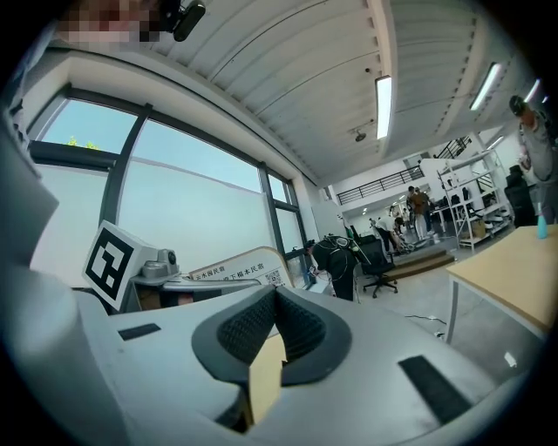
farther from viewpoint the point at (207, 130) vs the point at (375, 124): the point at (375, 124)
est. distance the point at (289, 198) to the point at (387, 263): 2.26 m
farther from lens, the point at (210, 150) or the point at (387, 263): the point at (387, 263)
